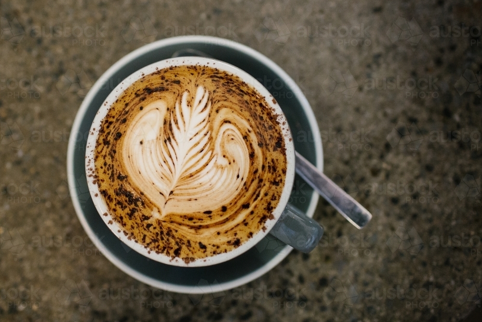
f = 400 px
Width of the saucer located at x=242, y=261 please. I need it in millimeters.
146
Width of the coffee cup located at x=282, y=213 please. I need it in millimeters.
99
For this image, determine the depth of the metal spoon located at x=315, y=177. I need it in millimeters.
233
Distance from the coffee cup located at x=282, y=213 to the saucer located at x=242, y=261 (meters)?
0.047
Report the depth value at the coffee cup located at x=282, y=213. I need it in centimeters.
20.2
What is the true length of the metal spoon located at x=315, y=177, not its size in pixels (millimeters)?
150
